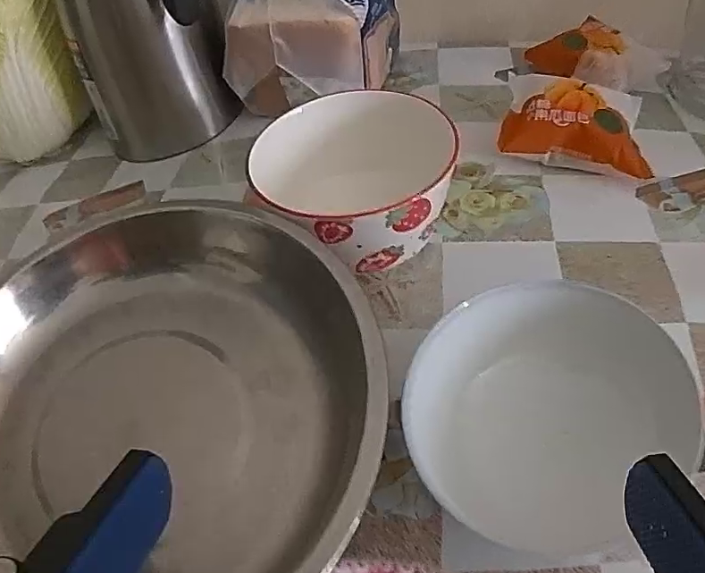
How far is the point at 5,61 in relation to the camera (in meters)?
0.360

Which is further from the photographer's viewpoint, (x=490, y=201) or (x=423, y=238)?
(x=490, y=201)

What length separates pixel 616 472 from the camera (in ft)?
0.638

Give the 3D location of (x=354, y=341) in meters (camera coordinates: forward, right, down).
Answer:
(0.216, 0.001, 0.022)

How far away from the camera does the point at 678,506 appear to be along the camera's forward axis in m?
0.076

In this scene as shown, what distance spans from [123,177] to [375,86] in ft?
0.708

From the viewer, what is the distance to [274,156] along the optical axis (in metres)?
0.310

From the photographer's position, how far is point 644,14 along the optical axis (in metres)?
0.432

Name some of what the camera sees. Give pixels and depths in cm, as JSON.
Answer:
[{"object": "bread bag", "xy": [312, 22], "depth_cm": 34.6}, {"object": "round white bowl", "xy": [552, 416], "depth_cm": 21.5}, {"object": "strawberry-patterned bowl", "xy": [356, 174], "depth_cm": 34.6}, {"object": "large steel basin", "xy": [151, 425], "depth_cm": 23.4}]

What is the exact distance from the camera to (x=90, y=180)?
42.4 cm

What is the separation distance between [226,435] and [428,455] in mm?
90

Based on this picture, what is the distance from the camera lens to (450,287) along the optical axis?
0.296 m

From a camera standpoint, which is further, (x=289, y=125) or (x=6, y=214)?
(x=6, y=214)

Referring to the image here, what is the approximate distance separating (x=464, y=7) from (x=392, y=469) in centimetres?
41.9

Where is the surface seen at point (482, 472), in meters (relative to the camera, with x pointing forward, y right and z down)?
(0.206, 0.051, 0.074)

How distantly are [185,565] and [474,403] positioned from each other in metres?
0.135

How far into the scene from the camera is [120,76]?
0.371 meters

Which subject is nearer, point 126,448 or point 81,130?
point 126,448
